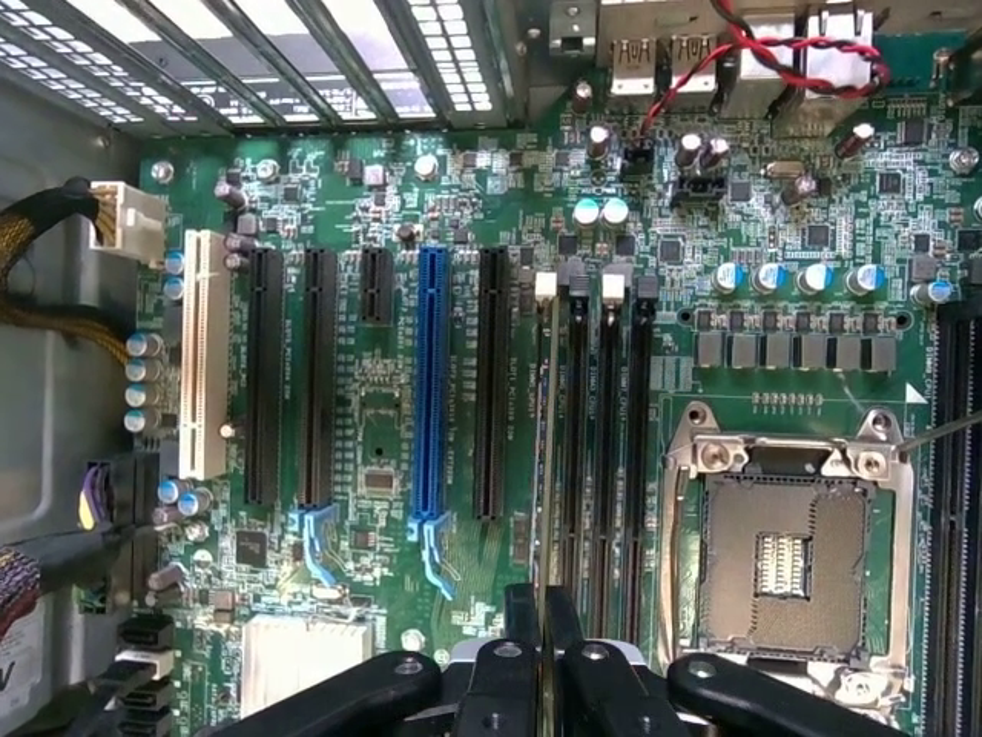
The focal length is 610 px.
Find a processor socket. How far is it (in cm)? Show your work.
Position in the image: (784, 553)
Opposite edges: (659, 553), (910, 563)
Size in pixels = sqrt((910 - 659)^2 + (563 - 553)^2) = 251 px
True size ≈ 7.8 cm
Distance = focal length * true size / size in pixels = 610 * 7.8 / 251 = 19.0 cm
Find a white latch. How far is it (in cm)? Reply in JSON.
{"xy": [545, 284], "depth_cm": 18.7}
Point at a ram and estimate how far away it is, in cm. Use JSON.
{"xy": [545, 446], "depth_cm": 19.8}
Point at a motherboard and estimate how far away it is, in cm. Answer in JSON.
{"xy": [369, 430], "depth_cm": 21.4}
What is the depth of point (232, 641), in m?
0.22
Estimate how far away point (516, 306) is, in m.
0.21
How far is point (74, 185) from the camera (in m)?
0.20
